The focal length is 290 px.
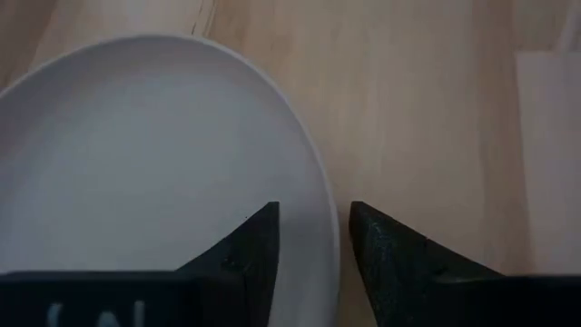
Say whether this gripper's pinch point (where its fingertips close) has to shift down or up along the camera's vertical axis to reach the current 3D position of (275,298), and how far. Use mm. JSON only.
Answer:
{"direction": "down", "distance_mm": 28}

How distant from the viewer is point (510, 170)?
10.1 centimetres

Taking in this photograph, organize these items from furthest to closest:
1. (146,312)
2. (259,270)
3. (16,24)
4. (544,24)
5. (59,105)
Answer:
(16,24)
(59,105)
(544,24)
(259,270)
(146,312)

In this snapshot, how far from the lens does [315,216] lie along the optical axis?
105 millimetres

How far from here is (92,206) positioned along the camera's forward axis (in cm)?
12.8

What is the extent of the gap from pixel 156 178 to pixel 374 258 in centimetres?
9.5

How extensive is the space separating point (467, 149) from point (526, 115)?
25 mm

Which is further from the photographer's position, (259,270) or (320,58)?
(320,58)

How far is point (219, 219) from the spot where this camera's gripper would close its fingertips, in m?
0.040

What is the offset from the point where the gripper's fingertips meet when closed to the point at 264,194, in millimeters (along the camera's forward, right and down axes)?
(5, -21, -8)

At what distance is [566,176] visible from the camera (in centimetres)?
9.8

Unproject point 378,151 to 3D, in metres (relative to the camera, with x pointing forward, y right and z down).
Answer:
(0.110, 0.032, -0.006)

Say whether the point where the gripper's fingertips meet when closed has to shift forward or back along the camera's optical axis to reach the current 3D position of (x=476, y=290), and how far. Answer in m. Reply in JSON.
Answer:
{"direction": "back", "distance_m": 0.065}

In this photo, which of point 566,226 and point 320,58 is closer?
point 566,226

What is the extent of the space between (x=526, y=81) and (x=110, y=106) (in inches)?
6.92

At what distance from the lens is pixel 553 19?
0.114 meters

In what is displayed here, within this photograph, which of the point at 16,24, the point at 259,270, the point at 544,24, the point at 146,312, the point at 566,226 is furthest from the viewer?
the point at 16,24

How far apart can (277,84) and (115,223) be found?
0.090m

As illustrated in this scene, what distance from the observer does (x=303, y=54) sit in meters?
0.127

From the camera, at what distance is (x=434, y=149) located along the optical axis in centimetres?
10.7

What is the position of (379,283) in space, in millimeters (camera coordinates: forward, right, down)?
(80, 24, 32)

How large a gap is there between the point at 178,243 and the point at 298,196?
5.2cm

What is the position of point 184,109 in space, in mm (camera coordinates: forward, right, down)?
(128, -47, -25)

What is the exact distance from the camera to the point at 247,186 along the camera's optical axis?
11.7cm

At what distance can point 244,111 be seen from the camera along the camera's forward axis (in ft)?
0.402

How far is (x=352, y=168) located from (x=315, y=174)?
0.014 m
